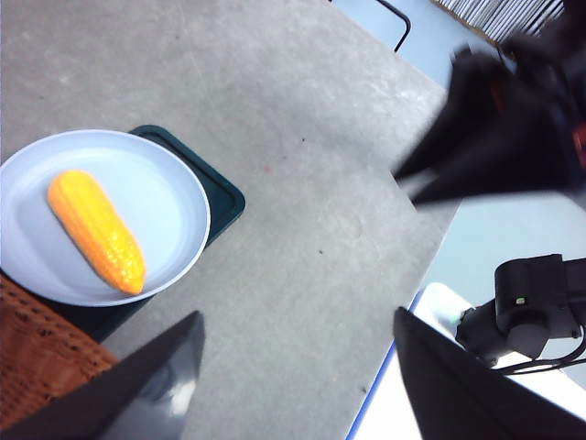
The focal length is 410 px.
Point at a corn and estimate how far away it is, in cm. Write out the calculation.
Position in the image: (96, 230)
Opposite edges: (60, 174), (138, 292)
Size in the image = sqrt((138 - 60)^2 + (292 - 174)^2) = 141 px
True size: about 14.4 cm
Distance from the camera = focal length * true size / size in the image = 410 * 14.4 / 141 = 41.9 cm
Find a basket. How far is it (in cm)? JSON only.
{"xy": [32, 352], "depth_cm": 31.2}
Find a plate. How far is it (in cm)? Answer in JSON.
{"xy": [175, 179], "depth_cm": 48.7}
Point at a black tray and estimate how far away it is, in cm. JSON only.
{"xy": [221, 188], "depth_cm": 51.2}
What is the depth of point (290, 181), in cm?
56.6
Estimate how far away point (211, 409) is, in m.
0.38
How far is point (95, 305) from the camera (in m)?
0.36
